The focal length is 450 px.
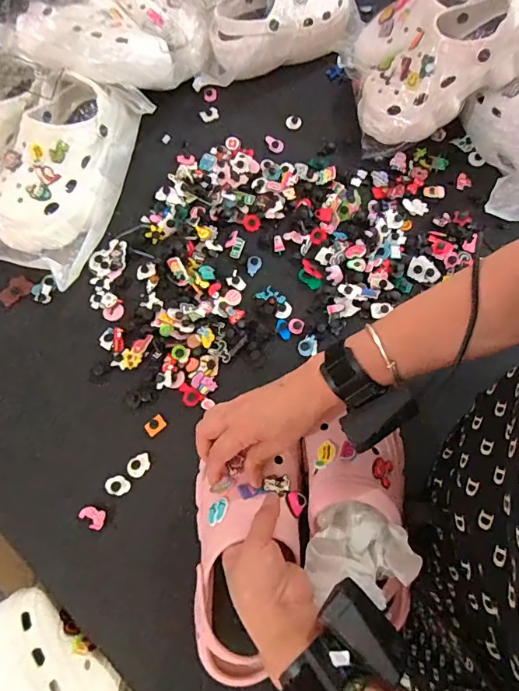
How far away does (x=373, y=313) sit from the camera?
58.8 cm

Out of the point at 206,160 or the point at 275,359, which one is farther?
the point at 206,160

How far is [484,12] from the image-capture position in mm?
544

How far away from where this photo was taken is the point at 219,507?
454 millimetres

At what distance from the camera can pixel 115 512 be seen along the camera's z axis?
0.557m

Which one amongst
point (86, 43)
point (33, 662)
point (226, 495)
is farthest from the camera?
point (86, 43)

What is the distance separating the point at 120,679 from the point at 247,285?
0.473 m

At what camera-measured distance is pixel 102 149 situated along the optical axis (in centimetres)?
64.9

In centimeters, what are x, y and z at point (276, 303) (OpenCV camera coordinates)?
(2.6, -5.9, 60.1)

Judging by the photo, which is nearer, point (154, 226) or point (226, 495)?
point (226, 495)

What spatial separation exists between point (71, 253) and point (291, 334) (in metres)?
0.320

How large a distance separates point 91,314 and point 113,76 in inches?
12.98

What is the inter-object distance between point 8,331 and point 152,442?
0.834 feet

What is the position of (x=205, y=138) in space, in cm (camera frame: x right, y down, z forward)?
(-8.3, -33.8, 72.2)

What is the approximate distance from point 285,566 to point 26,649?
12.52 inches

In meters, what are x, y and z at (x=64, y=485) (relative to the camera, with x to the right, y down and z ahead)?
(-0.224, 0.162, 0.566)

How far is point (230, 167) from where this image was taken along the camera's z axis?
26.46 inches

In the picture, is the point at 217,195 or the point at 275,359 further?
the point at 217,195

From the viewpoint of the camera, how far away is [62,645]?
53.0 cm

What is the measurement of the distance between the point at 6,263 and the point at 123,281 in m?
0.166

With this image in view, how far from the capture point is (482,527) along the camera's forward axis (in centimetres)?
31.1

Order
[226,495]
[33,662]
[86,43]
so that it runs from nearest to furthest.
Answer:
[226,495] < [33,662] < [86,43]

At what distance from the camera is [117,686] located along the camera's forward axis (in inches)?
20.51
